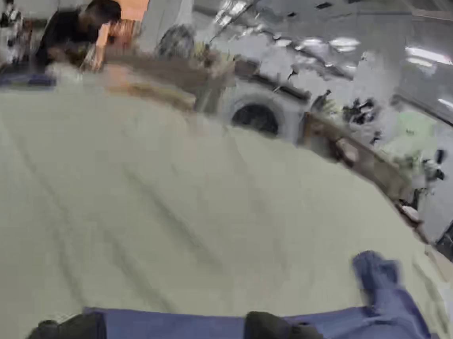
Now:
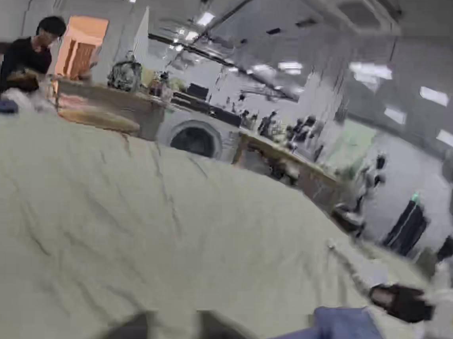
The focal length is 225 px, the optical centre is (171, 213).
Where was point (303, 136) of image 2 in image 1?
[361, 119]
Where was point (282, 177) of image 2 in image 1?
[339, 160]
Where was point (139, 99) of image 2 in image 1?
[193, 71]
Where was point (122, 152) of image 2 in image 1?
[189, 134]
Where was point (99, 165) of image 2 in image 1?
[166, 154]
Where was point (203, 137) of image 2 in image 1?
[265, 114]
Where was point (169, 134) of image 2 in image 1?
[230, 109]
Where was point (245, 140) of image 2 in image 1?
[309, 120]
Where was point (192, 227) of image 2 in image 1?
[297, 253]
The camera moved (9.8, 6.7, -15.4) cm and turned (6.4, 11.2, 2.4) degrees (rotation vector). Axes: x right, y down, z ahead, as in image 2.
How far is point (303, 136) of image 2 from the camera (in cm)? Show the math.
Match in image 1: (361, 119)
Lens distortion: too large to triangulate
Depth by eye ~ 393.8 cm
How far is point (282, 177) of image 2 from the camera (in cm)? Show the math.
Match in image 1: (339, 160)
Lens distortion: too large to triangulate
Depth by eye ~ 427.0 cm
